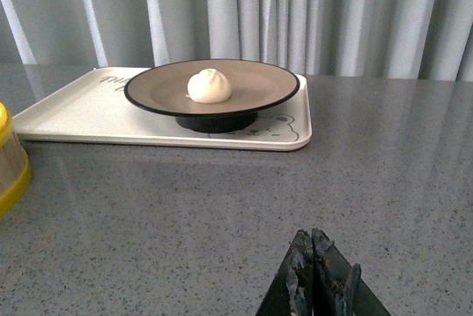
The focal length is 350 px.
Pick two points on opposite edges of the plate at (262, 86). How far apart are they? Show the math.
True span ≈ 22.1 cm
Edges: (124, 88), (298, 88)
Apparent span = 298 - 124 = 174 px
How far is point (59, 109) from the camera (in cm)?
51.6
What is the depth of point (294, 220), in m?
0.311
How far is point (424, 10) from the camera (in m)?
0.618
